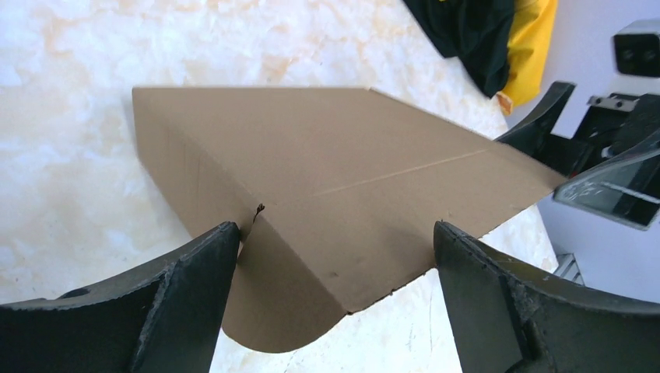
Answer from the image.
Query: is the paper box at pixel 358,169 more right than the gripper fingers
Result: yes
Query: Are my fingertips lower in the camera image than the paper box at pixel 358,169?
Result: yes
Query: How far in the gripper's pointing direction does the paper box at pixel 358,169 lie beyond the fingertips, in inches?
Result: 2.1 inches
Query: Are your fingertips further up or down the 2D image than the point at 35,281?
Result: up
